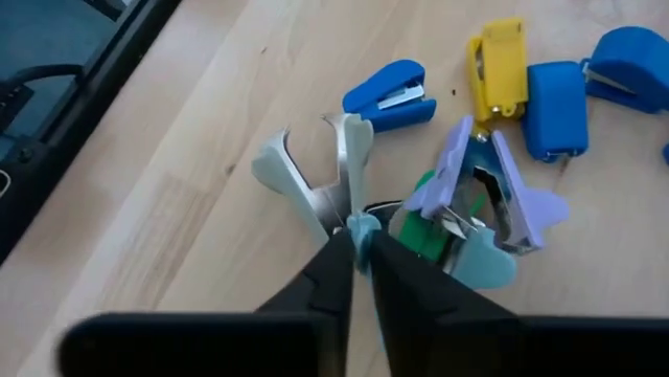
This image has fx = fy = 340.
Prompt: Using depth, how far is the point at (140, 96) from the pale green stapler remover at (296, 187)? Measure in inches.
Response: 4.8 in

Prompt: Using depth, how far is the yellow stapler at (498, 63) from the point at (553, 136)? Measure in inches.
Response: 1.4 in

Prompt: Using depth, how far is the point at (627, 213) from the point at (160, 67)? Measure in inches.
Response: 9.3 in

Prompt: Using depth, how far is the point at (638, 230) from the point at (43, 320)? Measure in inches.
Response: 10.1 in

Prompt: The pale green stapler remover at (296, 187) is how far from the camera? Measure in inches.
Response: 5.1 in

Prompt: The point at (160, 67) and the yellow stapler at (498, 63): which of them is farther from the lens?
Response: The point at (160, 67)

Prompt: How far is the point at (140, 96) from where the picture was taken? Measure in inches.
Response: 7.4 in

Prompt: how far away is the point at (627, 213) from the camera in this shot
Measure in inches.
Response: 5.1 in

